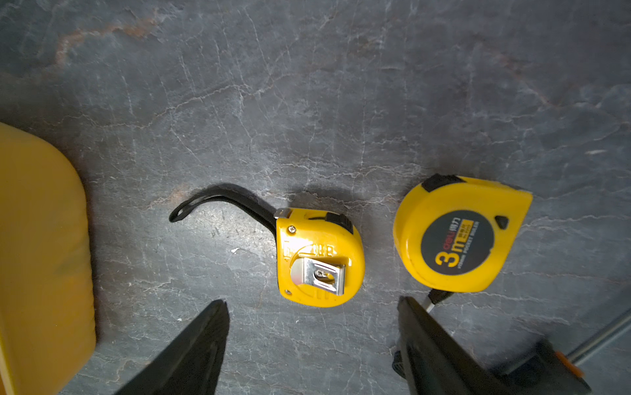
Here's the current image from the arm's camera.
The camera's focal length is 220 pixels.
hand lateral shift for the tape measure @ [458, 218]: right 7.3 cm
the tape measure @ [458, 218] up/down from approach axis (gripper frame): up 2.8 cm
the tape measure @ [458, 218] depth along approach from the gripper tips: 3.1 cm
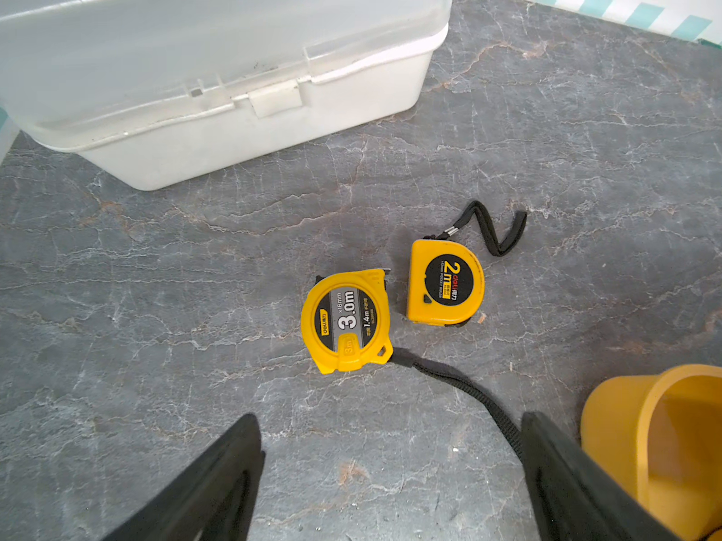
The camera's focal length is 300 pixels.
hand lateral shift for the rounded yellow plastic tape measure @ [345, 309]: left 2.7 cm
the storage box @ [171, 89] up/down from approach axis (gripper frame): up 9.3 cm
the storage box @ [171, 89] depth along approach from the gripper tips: 12.7 cm
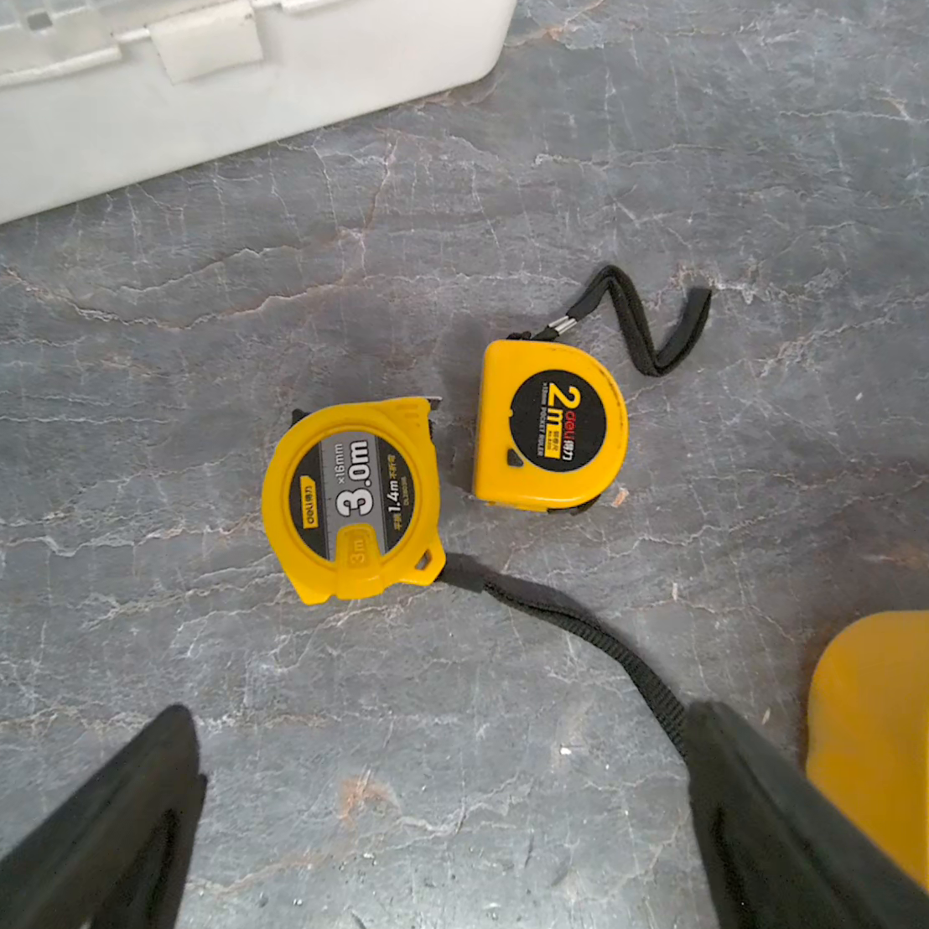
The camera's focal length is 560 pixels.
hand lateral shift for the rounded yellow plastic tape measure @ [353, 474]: left 2.7 cm
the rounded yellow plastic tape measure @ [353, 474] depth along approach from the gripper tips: 9.4 cm
